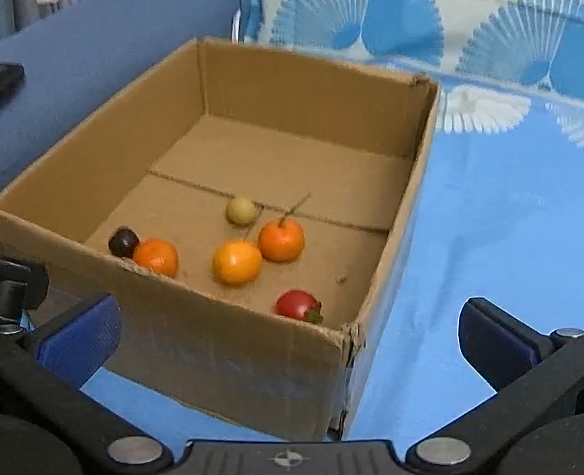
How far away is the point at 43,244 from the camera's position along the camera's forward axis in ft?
1.070

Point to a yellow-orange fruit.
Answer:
(236, 261)

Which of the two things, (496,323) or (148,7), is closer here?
(496,323)

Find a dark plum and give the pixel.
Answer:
[122,243]

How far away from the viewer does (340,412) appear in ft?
1.045

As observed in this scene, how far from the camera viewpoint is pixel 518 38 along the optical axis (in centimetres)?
67.1

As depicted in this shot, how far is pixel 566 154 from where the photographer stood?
0.609m

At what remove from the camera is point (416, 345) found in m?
0.418

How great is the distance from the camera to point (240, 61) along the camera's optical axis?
0.563m

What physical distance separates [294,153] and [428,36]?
0.319 m

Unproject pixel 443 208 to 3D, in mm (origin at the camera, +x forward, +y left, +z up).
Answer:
(549, -163, 30)

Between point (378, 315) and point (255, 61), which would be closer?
point (378, 315)

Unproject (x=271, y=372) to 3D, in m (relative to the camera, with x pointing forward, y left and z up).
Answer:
(0.310, 0.012, -0.082)

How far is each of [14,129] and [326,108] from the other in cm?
32.6

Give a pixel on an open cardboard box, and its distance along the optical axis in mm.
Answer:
(226, 372), 327 mm

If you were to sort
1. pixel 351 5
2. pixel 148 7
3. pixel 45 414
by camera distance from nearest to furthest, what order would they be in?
pixel 45 414 < pixel 148 7 < pixel 351 5

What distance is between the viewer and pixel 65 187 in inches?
16.43

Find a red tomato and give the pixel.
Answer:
(297, 306)

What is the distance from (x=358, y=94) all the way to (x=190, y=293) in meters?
0.331

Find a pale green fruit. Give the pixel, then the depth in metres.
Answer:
(241, 209), 0.480 metres

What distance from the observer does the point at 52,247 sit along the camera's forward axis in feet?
1.060

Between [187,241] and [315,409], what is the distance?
0.705 ft
